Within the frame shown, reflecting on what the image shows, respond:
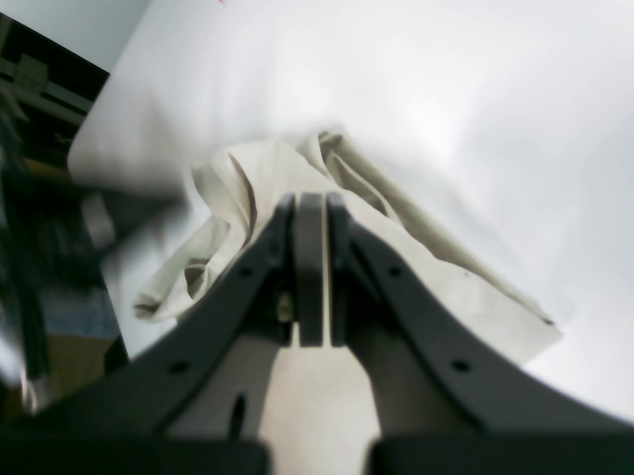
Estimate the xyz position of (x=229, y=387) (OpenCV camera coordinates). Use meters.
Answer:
(-0.016, 0.027, 0.066)

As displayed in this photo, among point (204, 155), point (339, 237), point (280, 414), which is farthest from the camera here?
point (204, 155)

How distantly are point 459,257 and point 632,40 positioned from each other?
0.457 feet

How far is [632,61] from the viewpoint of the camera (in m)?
0.178

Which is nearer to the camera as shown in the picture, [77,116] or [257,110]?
[257,110]

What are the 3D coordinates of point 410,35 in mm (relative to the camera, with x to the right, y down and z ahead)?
(67, -146, 259)

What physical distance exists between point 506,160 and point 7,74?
1.435 m

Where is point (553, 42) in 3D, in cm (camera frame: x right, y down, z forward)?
(13.4, -11.0, 20.2)

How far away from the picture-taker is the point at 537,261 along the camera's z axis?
0.182m

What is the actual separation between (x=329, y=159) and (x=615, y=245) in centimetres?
17.6

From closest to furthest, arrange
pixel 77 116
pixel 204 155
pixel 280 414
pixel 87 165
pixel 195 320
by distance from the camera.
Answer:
1. pixel 195 320
2. pixel 280 414
3. pixel 204 155
4. pixel 87 165
5. pixel 77 116

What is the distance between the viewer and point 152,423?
0.156 feet

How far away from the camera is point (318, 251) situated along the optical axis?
3.61 inches

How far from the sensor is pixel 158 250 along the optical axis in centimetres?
38.3

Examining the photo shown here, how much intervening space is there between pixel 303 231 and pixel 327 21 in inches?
11.29

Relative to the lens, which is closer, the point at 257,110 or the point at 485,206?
the point at 485,206

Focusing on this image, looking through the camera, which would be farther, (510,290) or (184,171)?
(184,171)

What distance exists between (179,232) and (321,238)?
0.307 m

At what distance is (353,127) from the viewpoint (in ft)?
0.883

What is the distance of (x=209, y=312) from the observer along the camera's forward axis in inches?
2.81

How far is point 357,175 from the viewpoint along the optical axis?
25.1 centimetres

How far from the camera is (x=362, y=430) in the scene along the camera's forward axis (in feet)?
0.705

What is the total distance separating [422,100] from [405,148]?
0.034m
